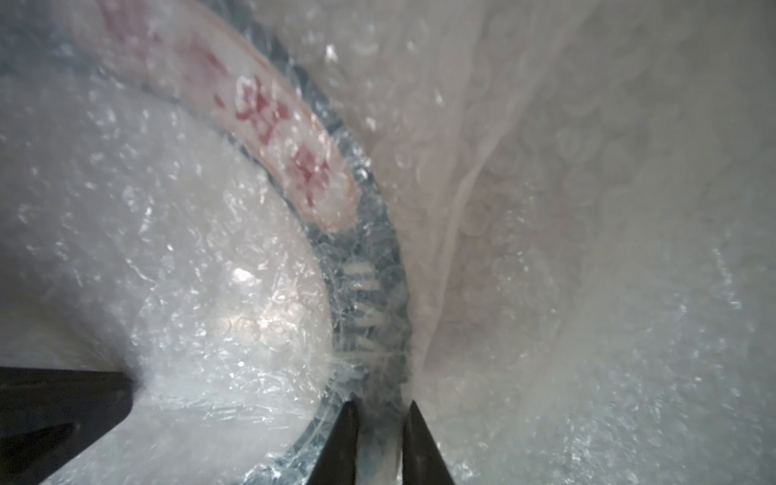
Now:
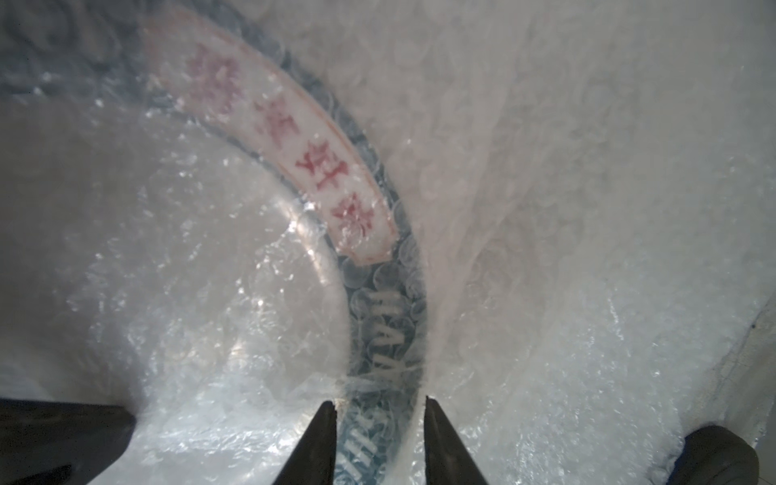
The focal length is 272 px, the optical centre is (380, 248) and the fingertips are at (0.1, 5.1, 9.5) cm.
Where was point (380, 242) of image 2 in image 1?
[341, 202]
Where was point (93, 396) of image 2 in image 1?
[99, 364]
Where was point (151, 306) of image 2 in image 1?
[122, 279]
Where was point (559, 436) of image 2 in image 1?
[629, 432]
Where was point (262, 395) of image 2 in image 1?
[250, 368]
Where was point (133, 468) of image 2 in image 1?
[145, 428]
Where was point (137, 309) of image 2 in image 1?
[111, 283]
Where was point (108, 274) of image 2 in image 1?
[73, 251]
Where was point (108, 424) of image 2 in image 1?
[99, 389]
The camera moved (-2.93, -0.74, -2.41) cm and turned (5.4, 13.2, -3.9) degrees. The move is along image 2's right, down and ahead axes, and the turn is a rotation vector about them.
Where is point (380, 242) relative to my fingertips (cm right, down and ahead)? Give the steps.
In image 1: (341, 202)
Lens distortion: small
With the camera's turn undone = (341, 202) rotated by (-5.4, -13.2, 3.9) degrees = (277, 221)
Disparity in x = 277 − 380 = -103 px
Pixels from centre = 277 − 380 = -103 px
Depth = (focal length × move right − pixels from centre × move ahead) ÷ disparity = (272 × (-2.93) − (-103) × (-2.41)) ÷ (-103) = (-796.96 − 248.23) ÷ (-103) = -1045.19 ÷ (-103) = 10.1 cm
Right of the camera = (x − centre x) × depth ÷ focal length = (380 − 380) × 10.1 ÷ 272 = 0.0 cm
Down from the camera = (y − centre y) × depth ÷ focal length = (242 − 248) × 10.1 ÷ 272 = -0.2 cm
From the fingertips = (right, down, depth) − fingertips = (0.0, -0.2, 10.1) − (0.1, 5.1, 9.5) = (-0.1, -5.3, 0.6) cm
Between the fingers? no
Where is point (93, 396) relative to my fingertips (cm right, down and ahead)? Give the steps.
In image 1: (99, 364)
Lens distortion: small
With the camera's turn undone = (99, 364) rotated by (-5.4, -13.2, 3.9) degrees = (-113, 416)
Disparity in x = -113 − 93 = -206 px
Pixels from centre = -113 − 380 = -493 px
Depth = (focal length × move right − pixels from centre × move ahead) ÷ disparity = (272 × (-2.93) − (-493) × (-2.41)) ÷ (-206) = (-796.96 − 1188.13) ÷ (-206) = -1985.09 ÷ (-206) = 9.6 cm
Right of the camera ≈ -10.2 cm
Down from the camera ≈ 4.9 cm
From the fingertips = (right, down, depth) − fingertips = (-10.2, 4.9, 9.6) − (0.1, 5.1, 9.5) = (-10.3, -0.2, 0.1) cm
Between the fingers? no
